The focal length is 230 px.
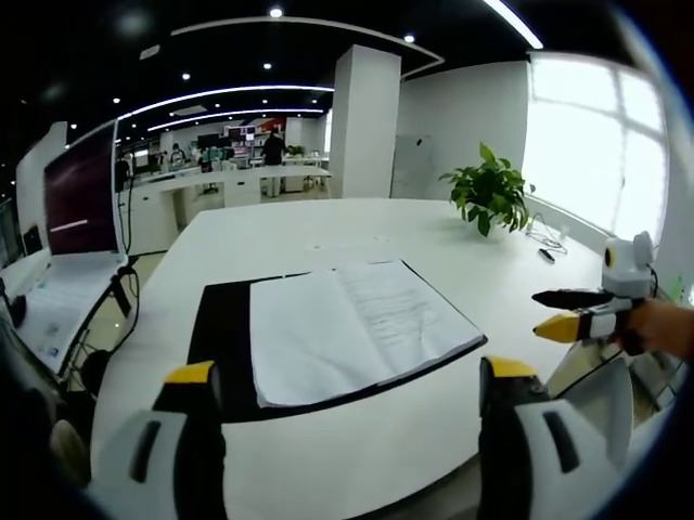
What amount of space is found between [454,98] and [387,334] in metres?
3.48

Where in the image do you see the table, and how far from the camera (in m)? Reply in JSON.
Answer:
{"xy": [324, 228], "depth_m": 0.785}

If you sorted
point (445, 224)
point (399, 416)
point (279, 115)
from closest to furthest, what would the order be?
point (399, 416) → point (445, 224) → point (279, 115)

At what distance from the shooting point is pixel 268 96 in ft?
15.90

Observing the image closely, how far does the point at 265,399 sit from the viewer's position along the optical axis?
0.767 feet

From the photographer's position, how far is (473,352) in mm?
317

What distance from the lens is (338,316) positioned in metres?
0.38

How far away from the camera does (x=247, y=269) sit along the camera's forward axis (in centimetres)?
51.3

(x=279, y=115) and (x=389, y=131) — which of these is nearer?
(x=389, y=131)

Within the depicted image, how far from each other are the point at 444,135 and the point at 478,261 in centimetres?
293.0

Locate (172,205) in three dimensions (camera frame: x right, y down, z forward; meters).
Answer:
(-2.143, -0.659, 2.105)

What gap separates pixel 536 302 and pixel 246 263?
0.75 meters

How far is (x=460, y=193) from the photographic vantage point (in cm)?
84.6

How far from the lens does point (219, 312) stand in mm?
368

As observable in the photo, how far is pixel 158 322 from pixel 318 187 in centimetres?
476.5

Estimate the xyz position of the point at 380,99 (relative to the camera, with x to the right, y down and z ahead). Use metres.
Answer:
(0.401, -2.107, 2.441)

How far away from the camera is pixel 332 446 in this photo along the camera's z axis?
18.9 cm

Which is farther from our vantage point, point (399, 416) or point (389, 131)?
point (389, 131)
